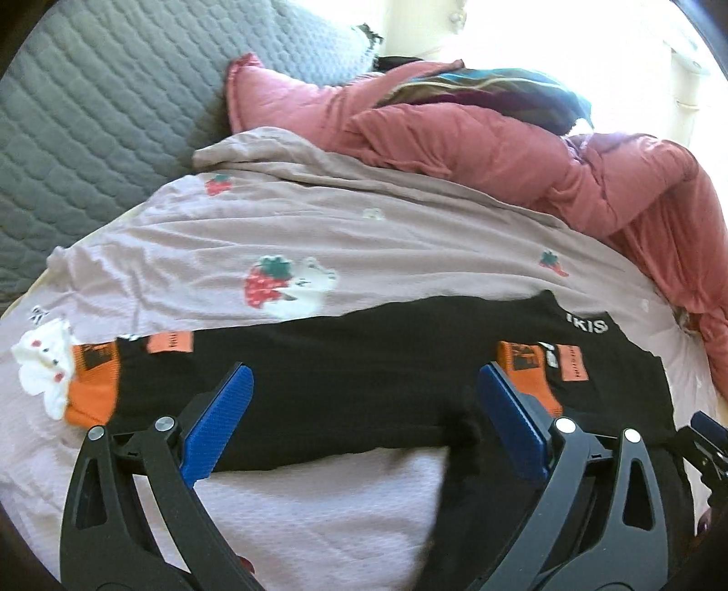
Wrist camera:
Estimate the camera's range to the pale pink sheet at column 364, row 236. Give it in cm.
Looks like 35.6 cm.
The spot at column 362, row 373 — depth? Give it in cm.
Roughly 20.9 cm.
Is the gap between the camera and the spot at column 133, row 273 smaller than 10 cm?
no
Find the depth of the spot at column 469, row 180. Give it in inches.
18.3 in, roughly.
